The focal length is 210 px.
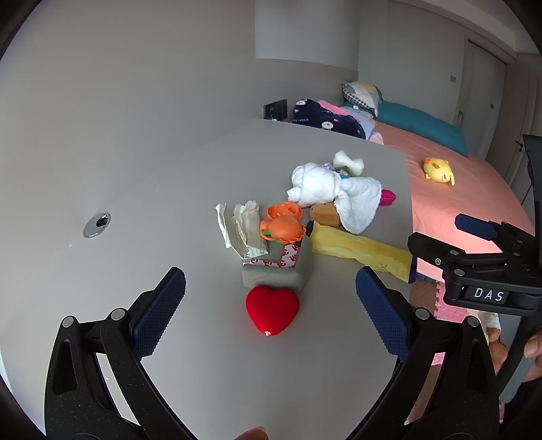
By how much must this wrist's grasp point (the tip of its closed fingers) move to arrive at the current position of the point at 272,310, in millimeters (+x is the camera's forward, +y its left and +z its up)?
(39, 0, -47)

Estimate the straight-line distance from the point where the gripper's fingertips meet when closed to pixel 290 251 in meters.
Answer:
0.103

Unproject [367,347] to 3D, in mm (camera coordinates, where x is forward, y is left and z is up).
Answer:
(156, -89, -125)

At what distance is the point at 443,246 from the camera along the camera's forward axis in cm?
11.3

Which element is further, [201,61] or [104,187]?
[201,61]

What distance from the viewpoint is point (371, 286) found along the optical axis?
88 millimetres

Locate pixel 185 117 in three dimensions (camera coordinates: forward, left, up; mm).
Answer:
(423, 204, 230)

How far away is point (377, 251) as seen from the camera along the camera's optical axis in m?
0.214

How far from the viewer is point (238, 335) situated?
0.563 ft

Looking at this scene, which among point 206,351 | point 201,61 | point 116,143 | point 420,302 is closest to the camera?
point 206,351

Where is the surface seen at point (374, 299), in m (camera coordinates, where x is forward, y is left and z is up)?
(0.084, -0.047, -0.039)

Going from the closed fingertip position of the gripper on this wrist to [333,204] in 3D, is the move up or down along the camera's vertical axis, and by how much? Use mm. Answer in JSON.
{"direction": "up", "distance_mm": 50}

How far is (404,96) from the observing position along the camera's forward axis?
219.1cm

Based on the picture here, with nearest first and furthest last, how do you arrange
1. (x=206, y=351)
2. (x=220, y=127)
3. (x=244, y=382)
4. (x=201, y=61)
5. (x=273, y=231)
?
1. (x=244, y=382)
2. (x=206, y=351)
3. (x=273, y=231)
4. (x=201, y=61)
5. (x=220, y=127)

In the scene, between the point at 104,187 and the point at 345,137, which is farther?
the point at 345,137

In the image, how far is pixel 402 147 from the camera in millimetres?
1249

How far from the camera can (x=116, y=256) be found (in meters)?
0.234

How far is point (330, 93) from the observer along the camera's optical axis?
1.338 metres

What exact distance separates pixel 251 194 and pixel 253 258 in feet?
0.410

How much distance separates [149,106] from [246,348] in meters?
0.441

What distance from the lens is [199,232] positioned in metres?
0.272

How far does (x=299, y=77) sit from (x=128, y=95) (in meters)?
0.820

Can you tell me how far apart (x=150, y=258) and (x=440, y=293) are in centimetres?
138.5

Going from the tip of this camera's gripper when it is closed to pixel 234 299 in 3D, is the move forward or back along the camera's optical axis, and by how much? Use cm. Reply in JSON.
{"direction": "forward", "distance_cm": 7.1}

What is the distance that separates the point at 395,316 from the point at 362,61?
328.2 centimetres

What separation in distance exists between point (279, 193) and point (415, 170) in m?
1.079

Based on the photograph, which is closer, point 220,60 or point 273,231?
point 273,231
